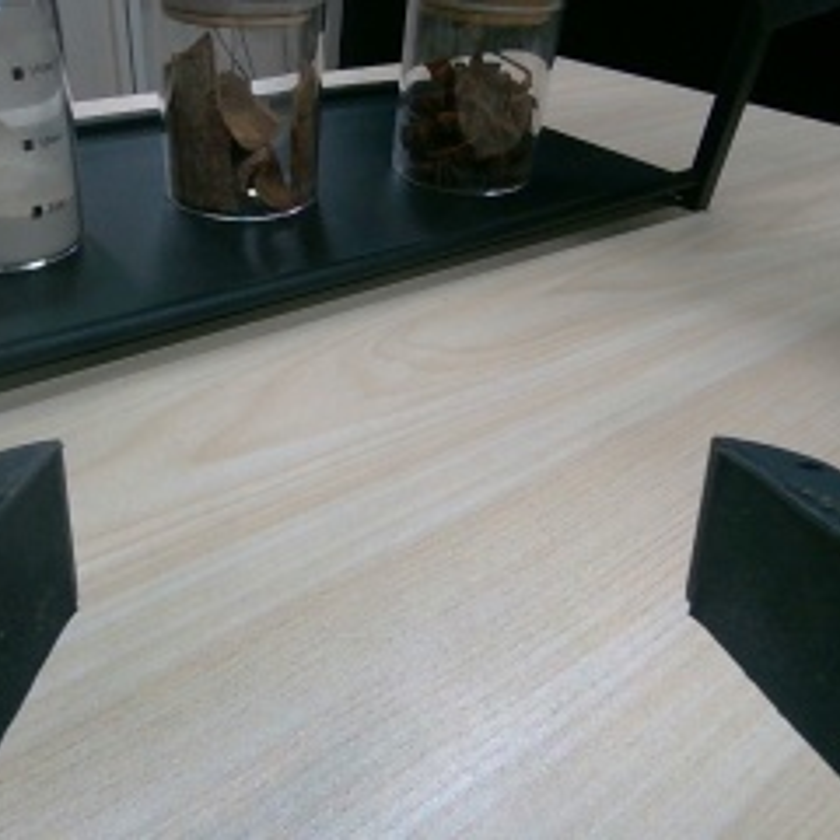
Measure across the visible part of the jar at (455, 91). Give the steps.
Actual size ≈ 6.3 cm
Edge pixels: (399, 85), (545, 101)
Apparent size = √((545 - 399)² + (101 - 85)²) = 147 px
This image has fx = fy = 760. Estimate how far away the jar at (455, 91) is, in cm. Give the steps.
Depth = focal length × actual size / apparent size = 760 × 6.3 / 147 = 32.6 cm
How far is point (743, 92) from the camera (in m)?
0.33
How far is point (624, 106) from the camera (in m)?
0.52
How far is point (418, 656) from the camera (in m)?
0.15
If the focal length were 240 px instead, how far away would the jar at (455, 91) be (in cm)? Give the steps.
Depth = focal length × actual size / apparent size = 240 × 6.3 / 147 = 10.3 cm
